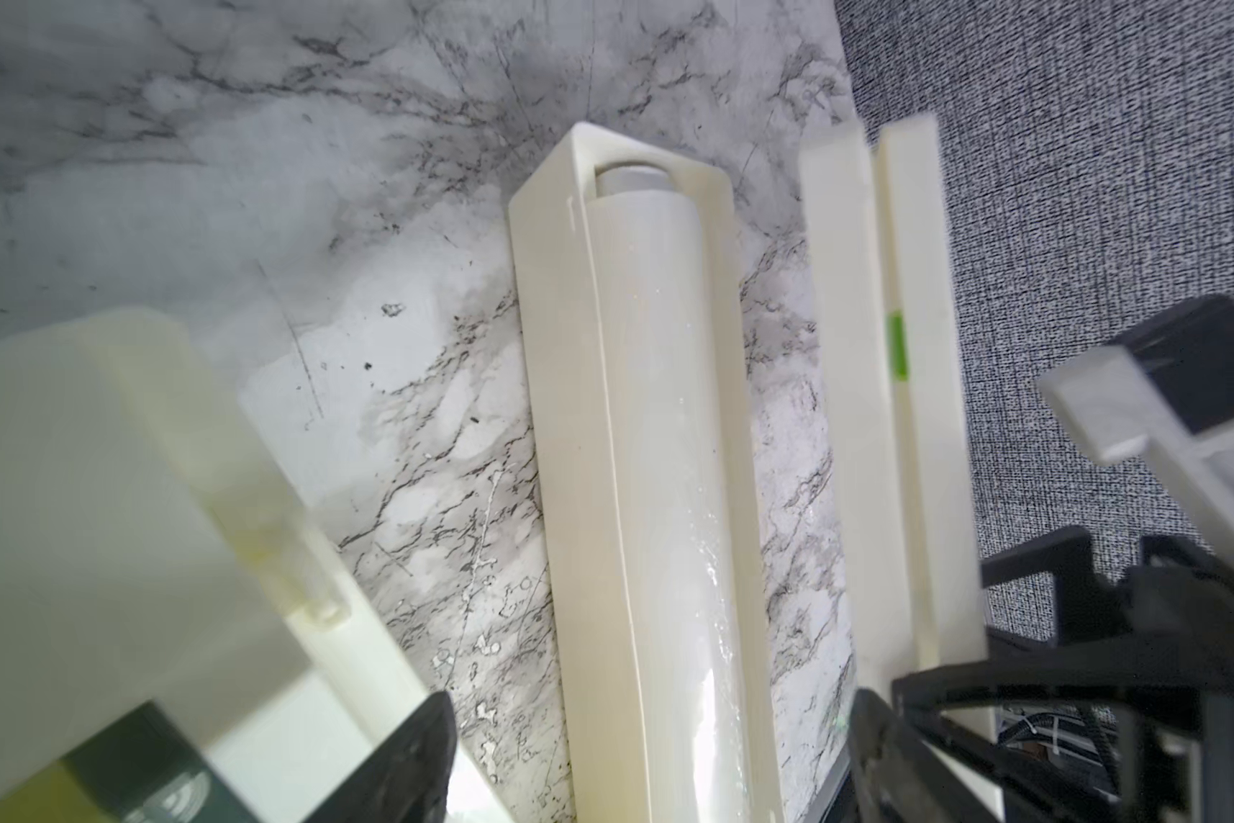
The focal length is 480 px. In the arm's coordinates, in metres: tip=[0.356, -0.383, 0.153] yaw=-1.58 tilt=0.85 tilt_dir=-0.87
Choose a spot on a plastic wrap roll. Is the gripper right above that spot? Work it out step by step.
Plastic wrap roll: pixel (643, 220)
Where the gripper would land: (423, 583)
Gap right in the image ~ 0.057 m
Gap up in the image ~ 0.134 m
Image right, in the arm's axes = (cos(yaw), sin(yaw)) = (cos(-1.58), sin(-1.58)) = (-0.009, -1.000)
Image up, in the arm's axes = (-sin(yaw), cos(yaw)) = (1.000, -0.009)
Move = gap right * image right + gap up * image up = 0.057 * (-0.009, -1.000) + 0.134 * (1.000, -0.009) = (0.133, -0.058) m
New position = tip + move = (0.356, -0.383) + (0.133, -0.058) = (0.489, -0.441) m
Distance to move = sqrt(0.133**2 + (-0.058)**2) = 0.145 m
Lined up (within 0.02 m)? 0.145 >= 0.02, so no
